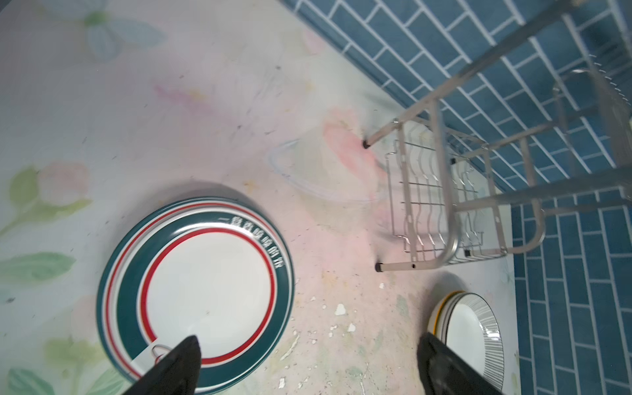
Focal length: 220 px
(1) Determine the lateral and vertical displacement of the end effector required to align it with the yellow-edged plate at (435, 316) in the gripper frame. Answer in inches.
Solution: Move the gripper 9.3 inches to the right and 10.3 inches down.
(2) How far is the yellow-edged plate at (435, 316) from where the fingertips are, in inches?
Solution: I estimate 16.4 inches.
